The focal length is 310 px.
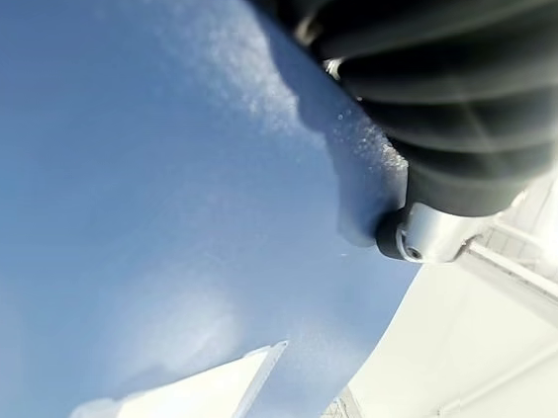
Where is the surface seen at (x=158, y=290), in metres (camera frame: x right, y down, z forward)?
(-0.030, 0.020, 0.076)

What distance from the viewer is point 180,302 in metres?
0.08

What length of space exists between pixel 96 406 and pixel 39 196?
2.46 inches

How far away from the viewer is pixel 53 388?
71mm

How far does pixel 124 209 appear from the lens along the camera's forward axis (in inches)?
2.47

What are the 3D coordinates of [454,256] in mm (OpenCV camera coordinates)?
(52, 14, 92)

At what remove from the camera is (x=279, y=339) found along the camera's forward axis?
12.0 cm

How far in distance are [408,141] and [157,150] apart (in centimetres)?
5.4

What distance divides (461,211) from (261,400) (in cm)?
11.4

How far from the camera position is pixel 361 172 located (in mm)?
94

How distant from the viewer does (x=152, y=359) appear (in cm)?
8.5

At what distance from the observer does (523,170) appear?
0.06m

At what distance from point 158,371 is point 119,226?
0.166 feet

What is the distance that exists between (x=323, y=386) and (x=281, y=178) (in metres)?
0.13

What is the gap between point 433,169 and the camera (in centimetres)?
7.2

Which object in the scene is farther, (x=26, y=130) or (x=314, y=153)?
(x=314, y=153)

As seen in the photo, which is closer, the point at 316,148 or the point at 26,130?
the point at 26,130

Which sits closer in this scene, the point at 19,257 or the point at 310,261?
the point at 19,257

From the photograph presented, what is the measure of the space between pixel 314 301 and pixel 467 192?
0.07 metres

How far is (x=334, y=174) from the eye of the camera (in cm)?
8.9

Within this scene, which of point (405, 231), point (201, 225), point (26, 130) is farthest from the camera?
point (405, 231)

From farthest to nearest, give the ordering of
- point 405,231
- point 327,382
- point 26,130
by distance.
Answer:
point 327,382
point 405,231
point 26,130

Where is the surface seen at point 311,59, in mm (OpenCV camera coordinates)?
(7, -31, 66)
